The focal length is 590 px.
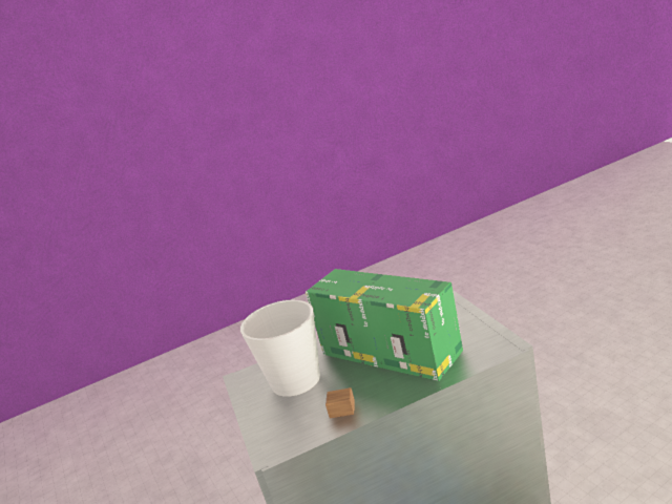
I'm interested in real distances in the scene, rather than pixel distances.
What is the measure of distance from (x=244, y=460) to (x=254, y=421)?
7.090 feet

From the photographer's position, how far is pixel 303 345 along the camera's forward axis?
2.256 ft

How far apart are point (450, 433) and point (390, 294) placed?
0.176 m

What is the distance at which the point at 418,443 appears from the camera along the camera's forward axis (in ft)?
2.187

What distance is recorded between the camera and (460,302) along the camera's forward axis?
81.6 cm

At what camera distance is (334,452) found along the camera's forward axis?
24.81 inches

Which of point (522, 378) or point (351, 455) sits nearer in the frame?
point (351, 455)

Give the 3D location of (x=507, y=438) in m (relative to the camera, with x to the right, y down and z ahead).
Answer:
(0.210, 0.229, 0.713)

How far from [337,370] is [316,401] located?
0.061 metres

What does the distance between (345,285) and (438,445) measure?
0.219 metres

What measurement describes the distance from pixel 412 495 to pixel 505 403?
0.154 m

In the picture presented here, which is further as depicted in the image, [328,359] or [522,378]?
[328,359]

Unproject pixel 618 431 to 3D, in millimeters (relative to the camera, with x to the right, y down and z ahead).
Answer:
(1129, 717, 2297)

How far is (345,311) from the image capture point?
71.2cm

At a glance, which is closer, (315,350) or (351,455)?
(351,455)

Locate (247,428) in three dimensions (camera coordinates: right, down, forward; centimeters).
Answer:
(-10.0, 20.1, 67.6)

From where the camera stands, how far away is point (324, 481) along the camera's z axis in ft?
2.092

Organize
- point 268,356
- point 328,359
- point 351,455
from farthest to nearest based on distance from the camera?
point 328,359
point 268,356
point 351,455

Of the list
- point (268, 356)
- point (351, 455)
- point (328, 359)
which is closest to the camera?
point (351, 455)

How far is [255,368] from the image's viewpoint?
790mm

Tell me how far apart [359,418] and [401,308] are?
0.129m

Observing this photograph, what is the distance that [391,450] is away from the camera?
0.656 metres

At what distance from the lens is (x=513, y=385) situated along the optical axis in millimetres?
690
